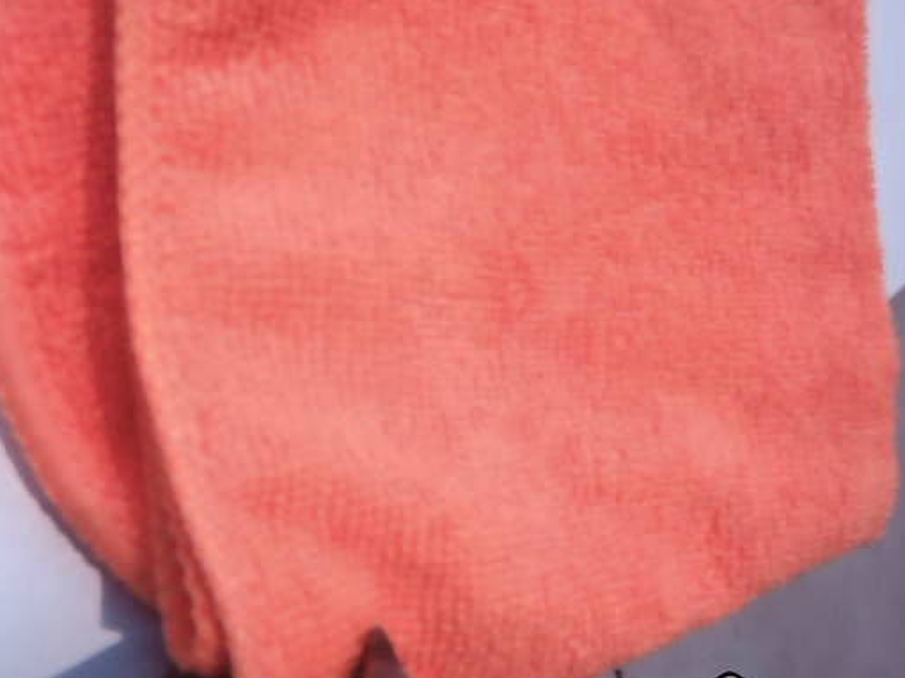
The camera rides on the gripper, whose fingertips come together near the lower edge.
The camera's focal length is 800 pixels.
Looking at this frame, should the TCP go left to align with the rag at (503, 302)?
Nope
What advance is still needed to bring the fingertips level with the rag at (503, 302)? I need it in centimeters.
5.0cm
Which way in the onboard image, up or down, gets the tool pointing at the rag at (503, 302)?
Up
